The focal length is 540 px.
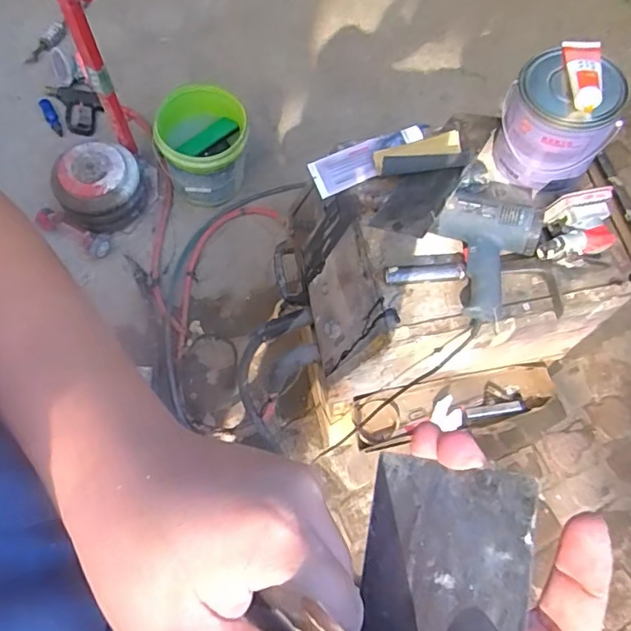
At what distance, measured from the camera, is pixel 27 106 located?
1763 millimetres

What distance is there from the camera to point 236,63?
1851 millimetres

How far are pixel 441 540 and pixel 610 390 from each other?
1.49 metres

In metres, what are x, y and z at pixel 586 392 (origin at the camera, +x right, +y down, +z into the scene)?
(0.742, 0.212, 1.489)

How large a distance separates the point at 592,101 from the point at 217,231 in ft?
3.81

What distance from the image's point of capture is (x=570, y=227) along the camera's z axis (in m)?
0.79

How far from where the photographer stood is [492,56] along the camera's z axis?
205.8cm

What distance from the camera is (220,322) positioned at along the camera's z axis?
61.18 inches

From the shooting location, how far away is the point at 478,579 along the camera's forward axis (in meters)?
0.19

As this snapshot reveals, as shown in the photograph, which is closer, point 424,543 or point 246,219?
point 424,543

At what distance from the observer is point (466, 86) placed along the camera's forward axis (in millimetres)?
1962

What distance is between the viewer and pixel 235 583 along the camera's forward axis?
181 mm

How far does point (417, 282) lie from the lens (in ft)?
2.69

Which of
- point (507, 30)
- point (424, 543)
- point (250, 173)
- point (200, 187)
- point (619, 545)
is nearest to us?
point (424, 543)

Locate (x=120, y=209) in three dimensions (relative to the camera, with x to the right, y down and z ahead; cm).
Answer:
(-55.7, -30.1, 155.4)

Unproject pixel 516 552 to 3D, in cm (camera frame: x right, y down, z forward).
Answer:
(6.9, 8.2, 18.8)

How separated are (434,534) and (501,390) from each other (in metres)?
0.91

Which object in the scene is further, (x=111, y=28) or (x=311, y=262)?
(x=111, y=28)

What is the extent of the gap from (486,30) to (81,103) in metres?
1.47

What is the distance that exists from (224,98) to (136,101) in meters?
0.35

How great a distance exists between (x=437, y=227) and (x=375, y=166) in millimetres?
162

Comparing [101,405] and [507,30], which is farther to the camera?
[507,30]

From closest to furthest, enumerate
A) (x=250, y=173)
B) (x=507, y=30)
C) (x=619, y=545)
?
(x=619, y=545)
(x=250, y=173)
(x=507, y=30)
